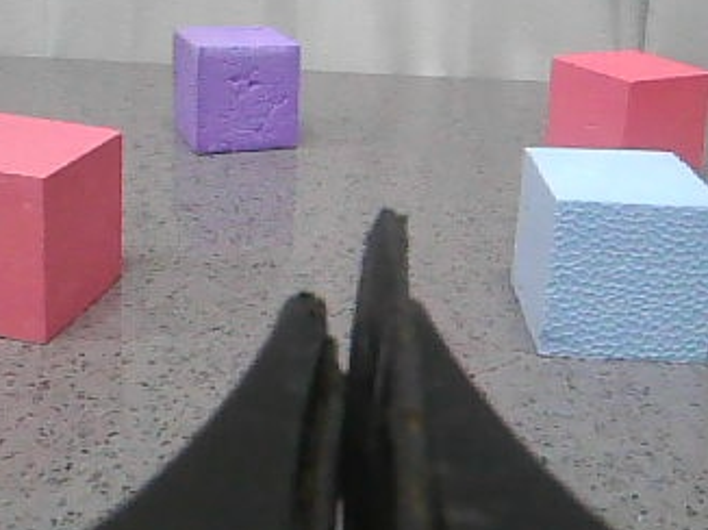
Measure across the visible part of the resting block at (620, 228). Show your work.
Real size ≈ 8.1 cm
Edges: (614, 358), (625, 149)
Size in the image = √((625 - 614)² + (358 - 149)²) = 209 px
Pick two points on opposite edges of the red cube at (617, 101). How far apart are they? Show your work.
Real size ≈ 8.2 cm
Edges: (550, 91), (707, 115)
Size in the image = √((707 - 550)² + (115 - 91)²) = 159 px
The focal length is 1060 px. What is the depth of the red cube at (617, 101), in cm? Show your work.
Depth = focal length × real size / size in the image = 1060 × 8.2 / 159 = 54.7 cm
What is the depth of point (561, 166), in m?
0.396
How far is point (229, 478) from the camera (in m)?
0.079
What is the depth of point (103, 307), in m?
0.399
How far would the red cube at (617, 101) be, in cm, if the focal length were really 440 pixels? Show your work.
Depth = focal length × real size / size in the image = 440 × 8.2 / 159 = 22.7 cm
